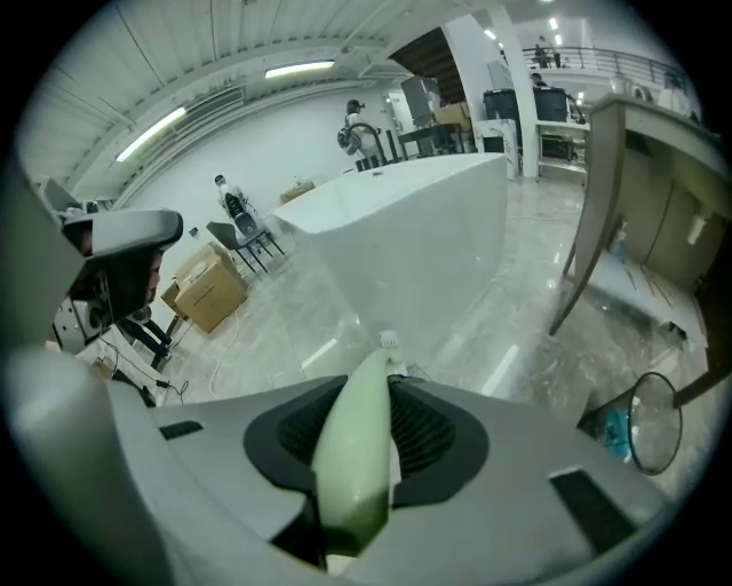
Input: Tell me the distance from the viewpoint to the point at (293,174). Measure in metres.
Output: 3.16 meters.
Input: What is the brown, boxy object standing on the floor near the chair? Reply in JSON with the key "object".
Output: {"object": "cardboard box"}
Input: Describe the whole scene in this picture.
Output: A fisheye view shows a large indoor workspace with white walls, strip lights on the ceiling and a shiny floor. A gripper holds a pale green object in the foreground, with a big white block-like surface behind it. People, chairs, cardboard boxes and tables can be seen further back.
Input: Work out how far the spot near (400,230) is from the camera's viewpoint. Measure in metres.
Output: 0.31 meters.
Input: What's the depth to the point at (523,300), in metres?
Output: 0.61 meters.
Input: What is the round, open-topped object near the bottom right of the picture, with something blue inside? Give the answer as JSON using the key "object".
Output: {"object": "waste bin"}
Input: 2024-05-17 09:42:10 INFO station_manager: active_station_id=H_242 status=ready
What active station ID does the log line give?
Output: The active station ID is H_242.
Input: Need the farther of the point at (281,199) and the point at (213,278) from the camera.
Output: The point at (281,199).
